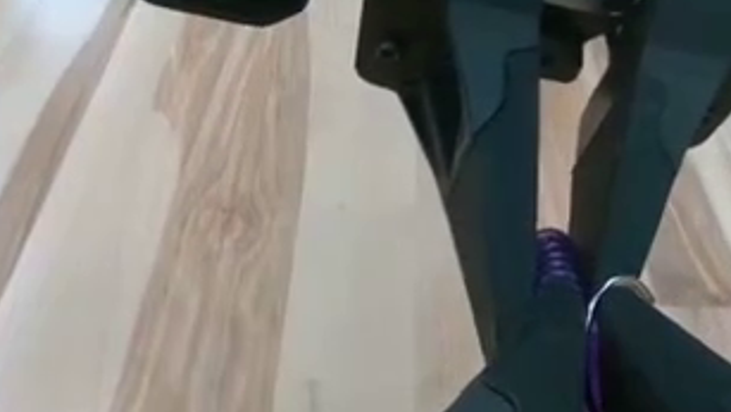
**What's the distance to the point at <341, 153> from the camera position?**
0.319 m

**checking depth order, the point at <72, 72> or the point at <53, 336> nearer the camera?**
the point at <53, 336>

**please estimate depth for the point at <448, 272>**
0.278 m

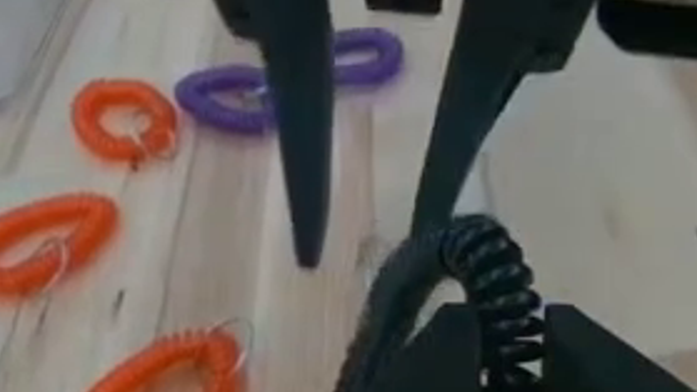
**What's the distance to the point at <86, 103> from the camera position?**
0.394 m

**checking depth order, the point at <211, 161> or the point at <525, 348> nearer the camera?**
the point at <525, 348>

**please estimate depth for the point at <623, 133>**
0.345 m

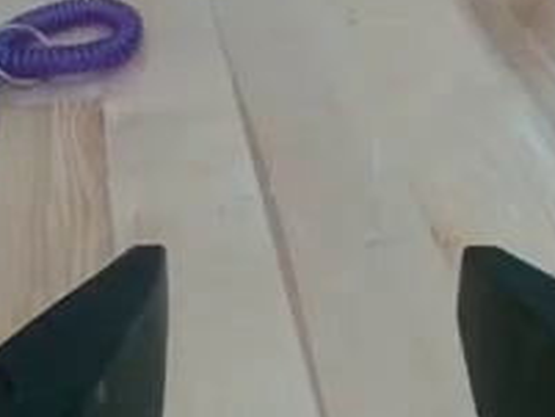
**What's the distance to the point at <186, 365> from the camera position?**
0.229 m

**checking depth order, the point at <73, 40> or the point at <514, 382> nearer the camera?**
the point at <514, 382>

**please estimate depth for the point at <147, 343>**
0.090 m

